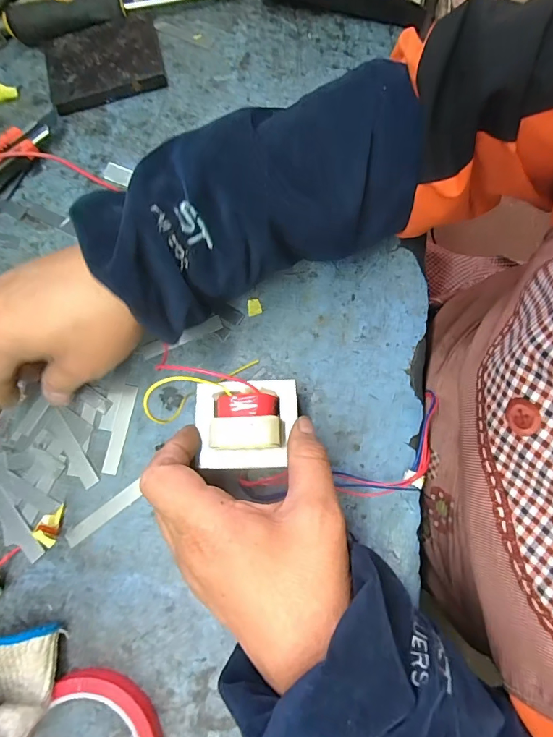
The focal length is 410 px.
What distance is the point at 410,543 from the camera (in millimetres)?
292

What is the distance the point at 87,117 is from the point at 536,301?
40.5 cm

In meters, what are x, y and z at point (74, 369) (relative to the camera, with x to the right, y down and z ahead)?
(-0.125, 0.000, 0.261)

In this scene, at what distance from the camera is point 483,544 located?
0.728ft

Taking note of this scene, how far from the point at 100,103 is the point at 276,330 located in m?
0.27

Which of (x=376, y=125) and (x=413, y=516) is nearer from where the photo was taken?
(x=376, y=125)

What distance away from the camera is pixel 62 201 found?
360 mm

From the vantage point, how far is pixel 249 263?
0.25 m

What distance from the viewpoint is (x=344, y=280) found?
0.33 metres

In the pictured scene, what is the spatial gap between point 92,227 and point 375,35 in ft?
1.12

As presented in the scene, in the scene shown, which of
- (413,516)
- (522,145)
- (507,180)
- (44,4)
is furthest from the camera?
(44,4)

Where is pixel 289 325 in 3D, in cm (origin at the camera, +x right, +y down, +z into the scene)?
(1.1, -3.5, 32.6)

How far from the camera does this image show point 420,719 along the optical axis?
0.641 feet

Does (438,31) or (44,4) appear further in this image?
(44,4)

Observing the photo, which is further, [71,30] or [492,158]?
[71,30]

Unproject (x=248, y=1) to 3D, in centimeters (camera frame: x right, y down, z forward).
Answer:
(-2.8, -36.7, 39.0)

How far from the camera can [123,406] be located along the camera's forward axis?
325 millimetres

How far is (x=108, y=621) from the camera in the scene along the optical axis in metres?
0.30

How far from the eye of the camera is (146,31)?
0.38 m

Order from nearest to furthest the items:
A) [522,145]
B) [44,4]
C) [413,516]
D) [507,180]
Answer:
[522,145], [507,180], [413,516], [44,4]

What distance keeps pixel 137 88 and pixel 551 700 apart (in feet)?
1.67

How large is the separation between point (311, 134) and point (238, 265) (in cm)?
9.3

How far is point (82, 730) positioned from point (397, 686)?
0.22 meters
